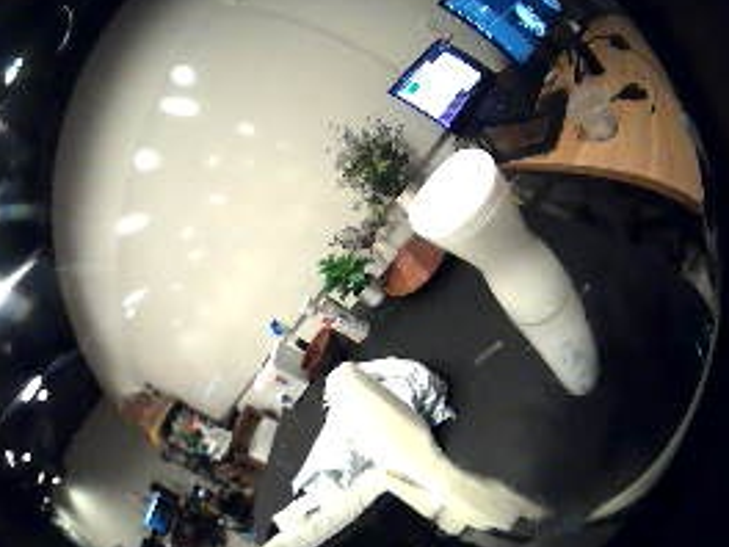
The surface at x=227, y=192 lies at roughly 754mm from the camera.
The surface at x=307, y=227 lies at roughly 832mm from the camera.
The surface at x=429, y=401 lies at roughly 270mm from the camera.
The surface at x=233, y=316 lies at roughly 1014mm from the camera.
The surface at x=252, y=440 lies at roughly 1068mm from the camera.
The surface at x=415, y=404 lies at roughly 261mm from the camera.
